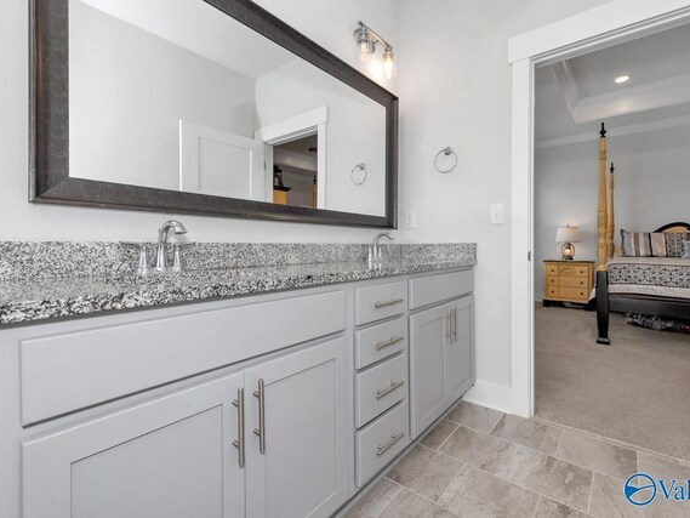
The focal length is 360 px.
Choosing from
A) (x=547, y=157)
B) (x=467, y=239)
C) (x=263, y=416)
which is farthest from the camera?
(x=547, y=157)

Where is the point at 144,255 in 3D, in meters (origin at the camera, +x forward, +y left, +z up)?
(1.17, 0.64, 0.01)

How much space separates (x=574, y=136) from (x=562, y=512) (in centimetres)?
565

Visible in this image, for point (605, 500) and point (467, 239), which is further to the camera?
point (467, 239)

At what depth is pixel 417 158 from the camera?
2.36 m

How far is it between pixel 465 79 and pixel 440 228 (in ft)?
3.01

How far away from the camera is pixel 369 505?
133 cm

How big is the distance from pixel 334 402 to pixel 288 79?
1444 mm

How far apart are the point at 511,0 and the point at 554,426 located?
235 cm

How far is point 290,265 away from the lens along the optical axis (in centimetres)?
168

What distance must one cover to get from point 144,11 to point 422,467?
6.66 feet

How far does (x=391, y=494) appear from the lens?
138 cm

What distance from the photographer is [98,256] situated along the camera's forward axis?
1098 mm

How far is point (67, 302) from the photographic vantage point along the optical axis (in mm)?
623

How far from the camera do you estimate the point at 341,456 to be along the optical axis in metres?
1.17

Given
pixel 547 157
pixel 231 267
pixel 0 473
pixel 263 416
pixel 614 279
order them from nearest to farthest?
1. pixel 0 473
2. pixel 263 416
3. pixel 231 267
4. pixel 614 279
5. pixel 547 157

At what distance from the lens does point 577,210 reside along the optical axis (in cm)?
540

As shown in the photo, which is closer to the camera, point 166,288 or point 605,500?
point 166,288

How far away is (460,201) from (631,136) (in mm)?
4610

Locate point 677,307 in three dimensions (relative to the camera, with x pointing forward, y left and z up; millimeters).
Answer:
(3085, -3008, -438)

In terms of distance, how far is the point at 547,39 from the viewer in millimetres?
1828

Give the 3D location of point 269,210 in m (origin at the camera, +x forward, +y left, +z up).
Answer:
(1.62, 0.33, 0.22)

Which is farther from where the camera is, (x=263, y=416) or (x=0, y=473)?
(x=263, y=416)
